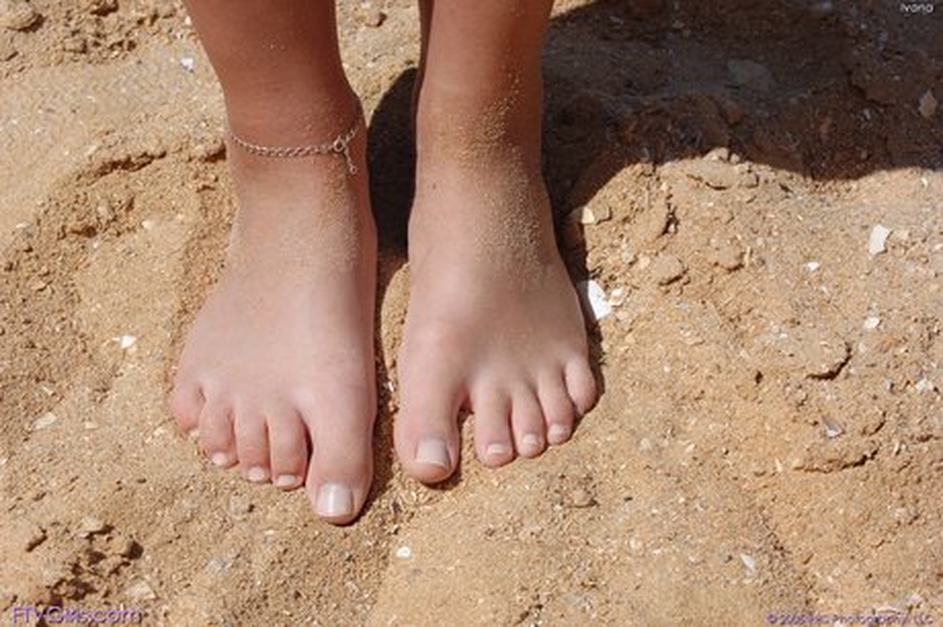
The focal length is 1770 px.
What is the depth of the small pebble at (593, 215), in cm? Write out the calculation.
Edges: (569, 215), (612, 213)
True span ≈ 2.0 cm
Span in the image = √((612 − 569)² + (215 − 213)²) = 43 px
Distance = focal length × true span / span in the image = 1770 × 2.0 / 43 = 82.3 cm
